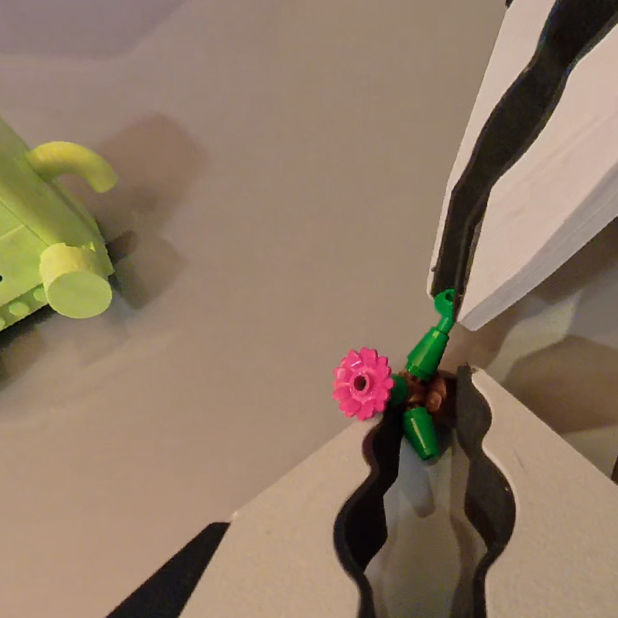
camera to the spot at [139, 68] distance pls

Its depth is about 0.242 m.

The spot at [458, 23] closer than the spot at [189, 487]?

nope

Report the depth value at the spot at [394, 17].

0.221 m, roughly.

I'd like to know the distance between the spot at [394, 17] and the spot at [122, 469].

That's roughly 0.167 m.

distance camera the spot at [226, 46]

Around 0.236 m.

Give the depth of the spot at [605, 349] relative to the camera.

0.148 m.

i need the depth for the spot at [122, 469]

Its depth is about 0.172 m.

